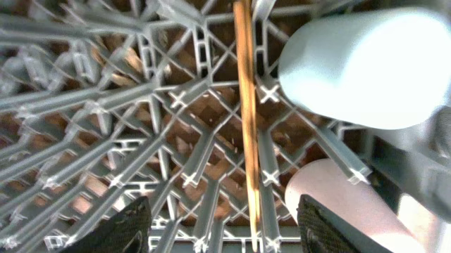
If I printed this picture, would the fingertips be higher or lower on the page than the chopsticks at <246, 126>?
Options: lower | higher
lower
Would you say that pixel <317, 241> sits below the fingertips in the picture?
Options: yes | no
yes
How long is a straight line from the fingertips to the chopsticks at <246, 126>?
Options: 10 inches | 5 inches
5 inches
